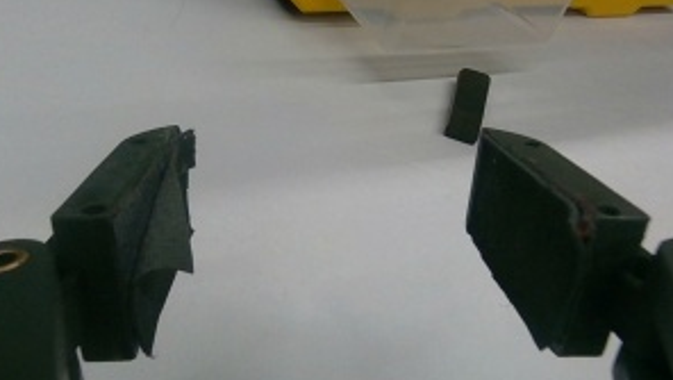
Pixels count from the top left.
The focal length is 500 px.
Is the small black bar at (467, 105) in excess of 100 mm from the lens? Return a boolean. true
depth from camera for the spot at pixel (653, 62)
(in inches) approx. 14.7 in
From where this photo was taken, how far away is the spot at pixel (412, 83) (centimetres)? approx. 28.2 cm
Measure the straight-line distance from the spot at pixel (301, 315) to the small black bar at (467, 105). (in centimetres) approx. 15.5 cm
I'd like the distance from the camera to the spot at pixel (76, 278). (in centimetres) approx. 7.3 cm
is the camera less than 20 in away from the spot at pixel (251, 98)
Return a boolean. true
